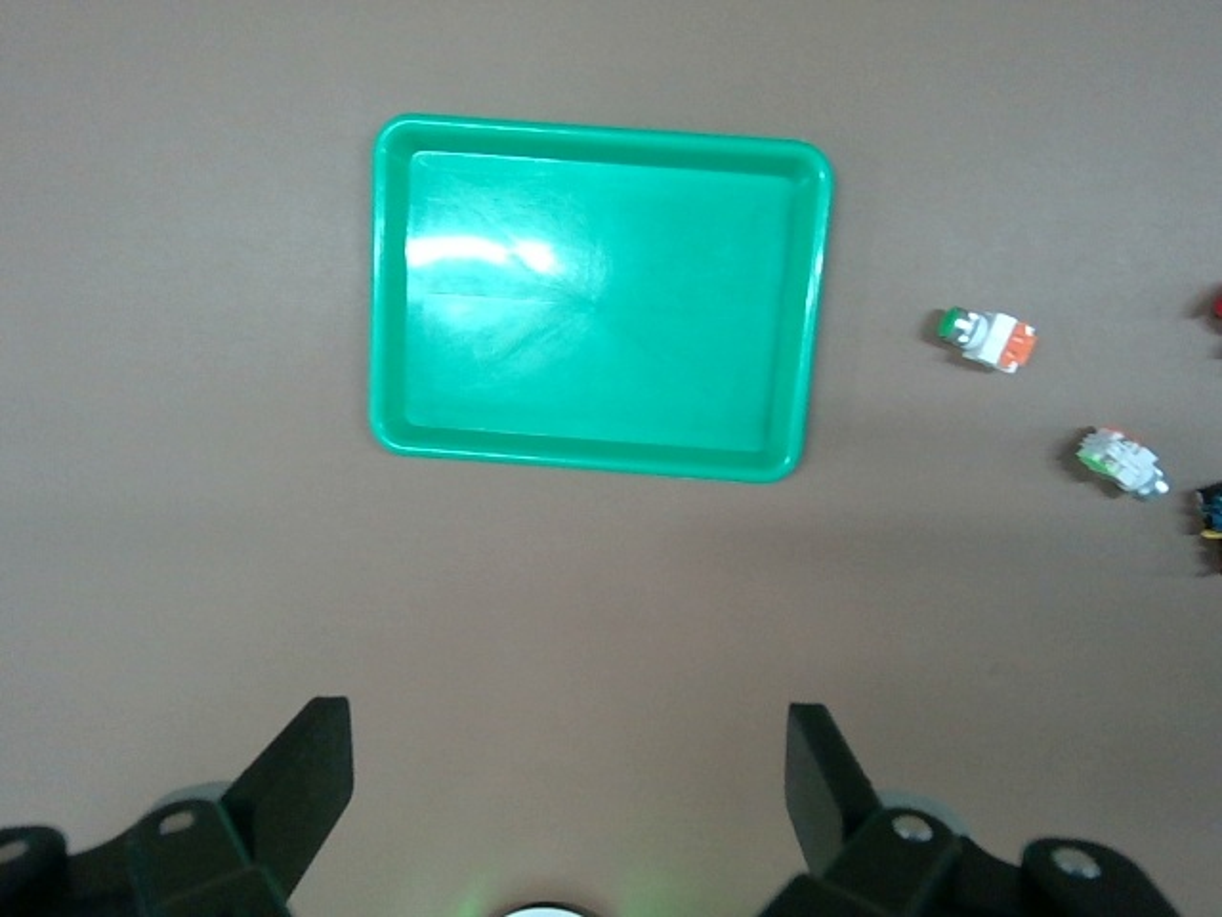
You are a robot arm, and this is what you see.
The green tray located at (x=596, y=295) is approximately 33.6 cm in width.
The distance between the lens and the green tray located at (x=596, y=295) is 57.9 cm.
